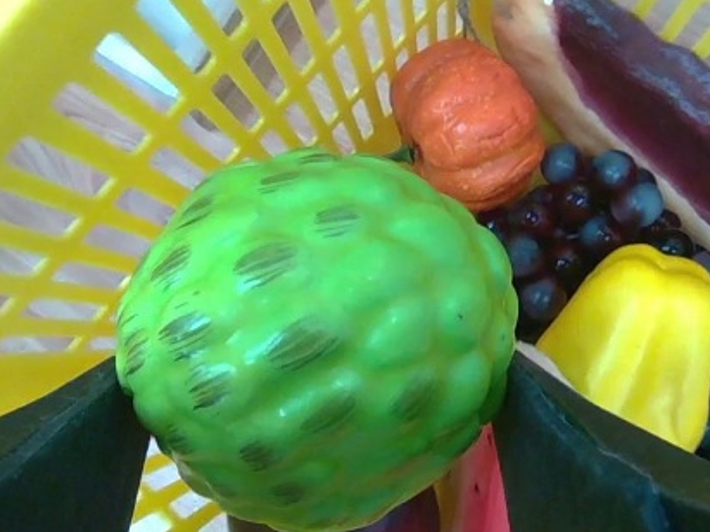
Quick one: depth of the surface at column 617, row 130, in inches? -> 11.9
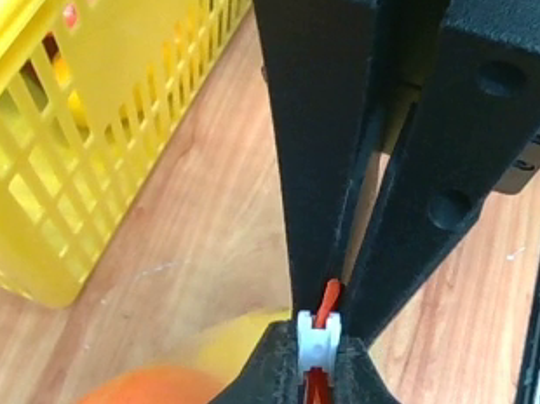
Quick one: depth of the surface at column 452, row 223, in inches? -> 5.1
